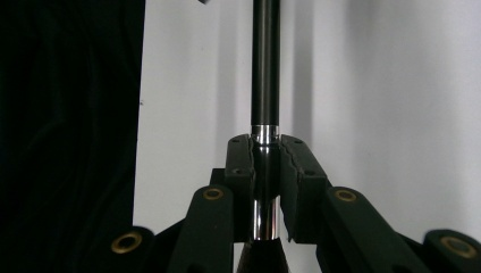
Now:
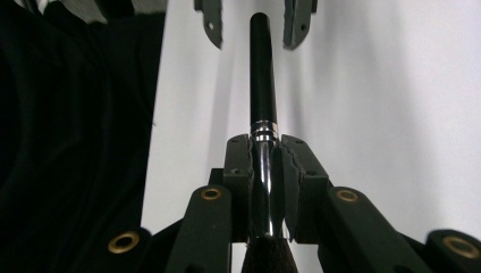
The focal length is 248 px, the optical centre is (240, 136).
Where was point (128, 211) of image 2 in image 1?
[126, 194]
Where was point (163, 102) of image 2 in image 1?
[150, 77]
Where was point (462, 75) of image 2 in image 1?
out of view
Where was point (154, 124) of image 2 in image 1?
[142, 103]
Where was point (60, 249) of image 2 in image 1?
[58, 236]
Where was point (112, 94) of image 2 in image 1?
[98, 69]
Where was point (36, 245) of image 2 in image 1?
[33, 232]
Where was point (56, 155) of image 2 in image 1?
[40, 139]
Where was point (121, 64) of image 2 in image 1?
[106, 33]
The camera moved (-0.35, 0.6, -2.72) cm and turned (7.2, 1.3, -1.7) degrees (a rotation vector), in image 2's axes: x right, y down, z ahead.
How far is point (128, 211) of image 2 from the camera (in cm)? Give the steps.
Same point in image 1: (126, 194)
Lens distortion: small
Without the rotation = (126, 194) rotated by (-7.2, -1.3, 1.7) degrees = (112, 225)
Disparity in x = 112 - 128 = -16 px
Pixels from centre = 112 - 240 = -128 px
Depth = (focal length · move right - pixels from centre · move ahead) / disparity = (248 · (-0.35) - (-128) · (-2.72)) / (-16) = (-86.8 - 348.16) / (-16) = -434.96 / (-16) = 27.2 cm
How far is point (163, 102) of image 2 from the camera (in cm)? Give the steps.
Same point in image 1: (150, 77)
Lens distortion: small
Without the rotation = (150, 77) rotated by (-7.2, -1.3, 1.7) degrees = (147, 106)
Disparity in x = 147 - 163 = -16 px
Pixels from centre = 147 - 240 = -93 px
Depth = (focal length · move right - pixels from centre · move ahead) / disparity = (248 · (-0.35) - (-93) · (-2.72)) / (-16) = (-86.8 - 252.96) / (-16) = -339.76 / (-16) = 21.2 cm
